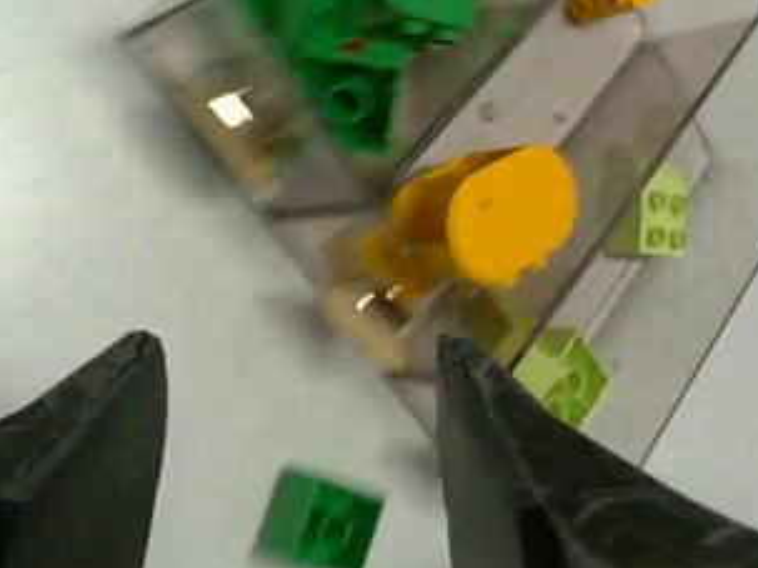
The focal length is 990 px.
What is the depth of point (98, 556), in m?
0.107
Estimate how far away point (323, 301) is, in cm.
32.7
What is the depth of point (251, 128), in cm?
29.6
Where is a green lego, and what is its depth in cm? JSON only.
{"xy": [321, 524], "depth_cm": 33.3}
